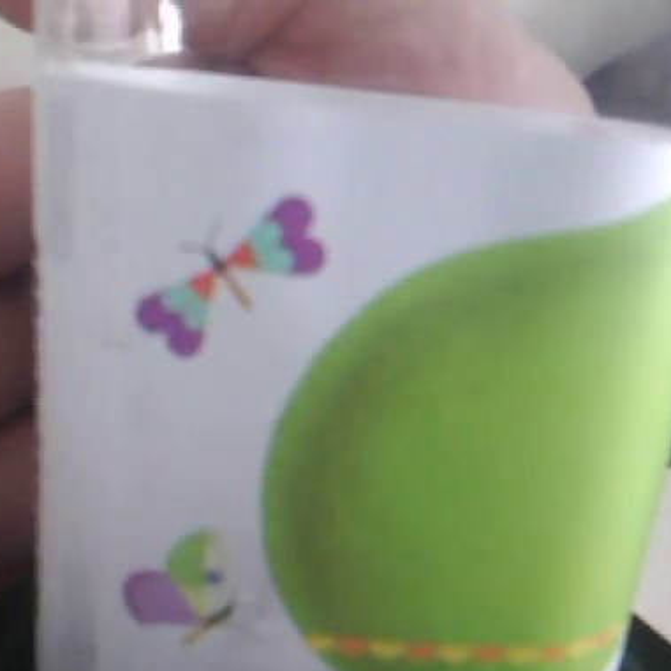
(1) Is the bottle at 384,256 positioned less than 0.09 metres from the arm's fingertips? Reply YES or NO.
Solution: YES
